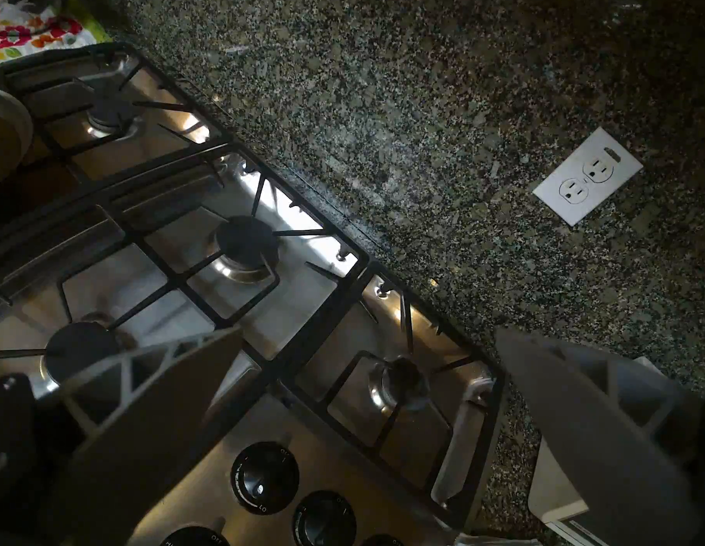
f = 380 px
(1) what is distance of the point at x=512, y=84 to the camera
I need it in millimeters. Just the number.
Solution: 403
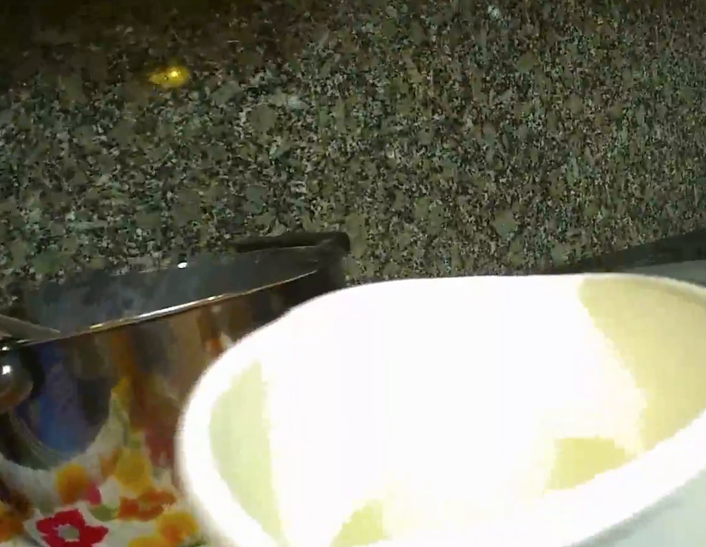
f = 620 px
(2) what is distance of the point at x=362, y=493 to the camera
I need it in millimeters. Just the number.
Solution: 107
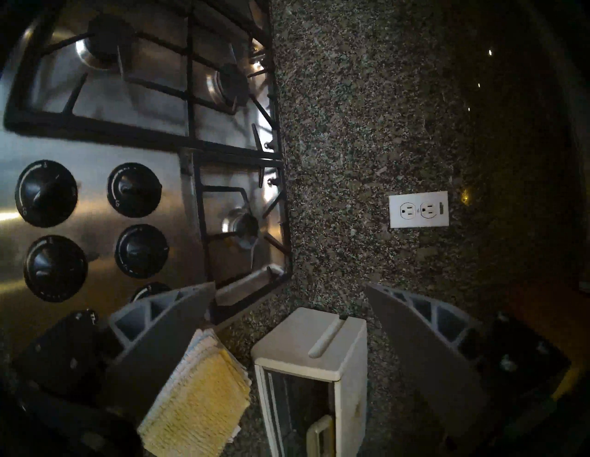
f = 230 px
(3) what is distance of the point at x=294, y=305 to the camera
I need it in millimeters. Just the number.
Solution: 590
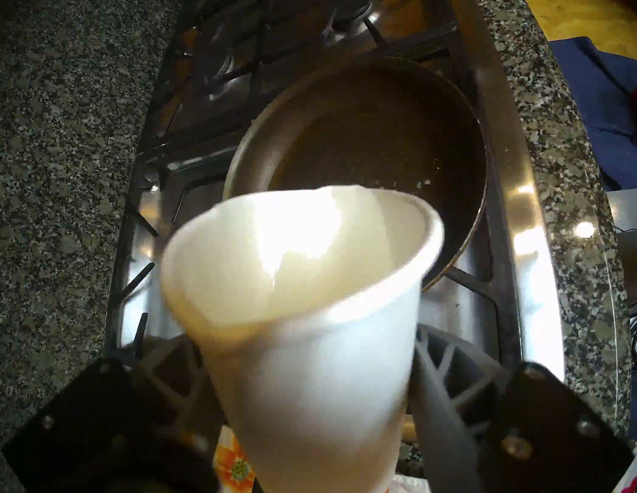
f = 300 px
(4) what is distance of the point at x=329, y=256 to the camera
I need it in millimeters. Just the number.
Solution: 116
